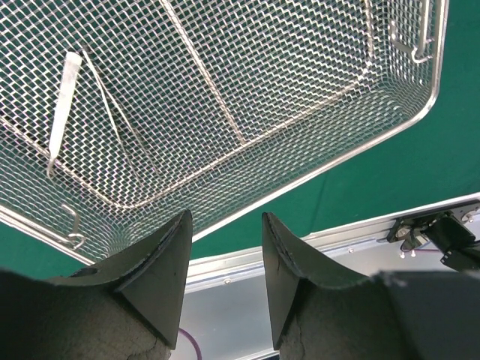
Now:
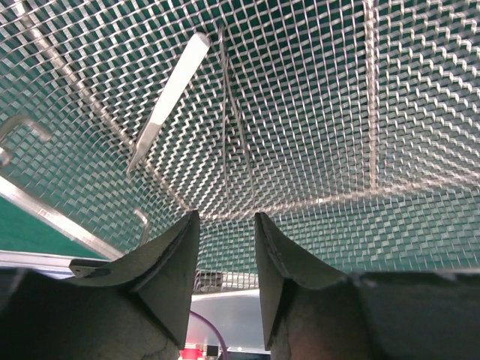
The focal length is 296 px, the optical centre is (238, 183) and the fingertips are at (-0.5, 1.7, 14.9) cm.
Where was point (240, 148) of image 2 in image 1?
[131, 132]
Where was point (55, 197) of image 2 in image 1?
out of view
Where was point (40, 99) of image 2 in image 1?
out of view
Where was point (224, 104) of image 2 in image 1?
[106, 100]
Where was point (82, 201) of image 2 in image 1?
[14, 198]
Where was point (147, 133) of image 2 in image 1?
[55, 139]
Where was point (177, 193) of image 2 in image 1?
[97, 188]
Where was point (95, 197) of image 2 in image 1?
[25, 196]
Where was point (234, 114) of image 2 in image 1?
[116, 106]
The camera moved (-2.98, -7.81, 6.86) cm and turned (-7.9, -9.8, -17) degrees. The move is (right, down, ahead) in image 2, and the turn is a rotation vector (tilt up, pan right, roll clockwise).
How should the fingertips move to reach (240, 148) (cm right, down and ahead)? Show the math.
Same point in image 1: (131, 132)
Lens distortion: small
Without the rotation = (131, 132) rotated by (7.9, 9.8, 17) degrees = (207, 70)
Shift in y = 70 − 148 = -78 px
Pixels from centre = 70 − 183 = -113 px
Depth = (focal length × move down − pixels from centre × move ahead) ÷ shift = (296 × (-7.81) − (-113) × 6.86) ÷ (-78) = (-2311.76 − (-775.18)) ÷ (-78) = -1536.58 ÷ (-78) = 19.7 cm
Right of the camera = (x − centre x) × depth ÷ focal length = (240 − 238) × 19.7 ÷ 296 = 0.1 cm
Down from the camera = (y − centre y) × depth ÷ focal length = (148 − 183) × 19.7 ÷ 296 = -2.3 cm
Offset = (right, down, depth) − fingertips = (0.1, -2.3, 19.7) − (-0.5, 1.7, 14.9) = (0.6, -4.0, 4.8) cm
Between the fingers? no
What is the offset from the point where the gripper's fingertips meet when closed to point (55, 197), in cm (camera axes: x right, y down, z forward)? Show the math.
Same point in image 1: out of view, so can't triangulate
Depth by eye ≈ 15.8 cm
Right of the camera = (x − centre x) × depth ÷ focal length = (55 − 238) × 15.8 ÷ 296 = -9.8 cm
Down from the camera = (y − centre y) × depth ÷ focal length = (197 − 183) × 15.8 ÷ 296 = 0.7 cm
Offset = (right, down, depth) − fingertips = (-9.8, 0.7, 15.8) − (-0.5, 1.7, 14.9) = (-9.3, -1.0, 0.9) cm
Between the fingers? no
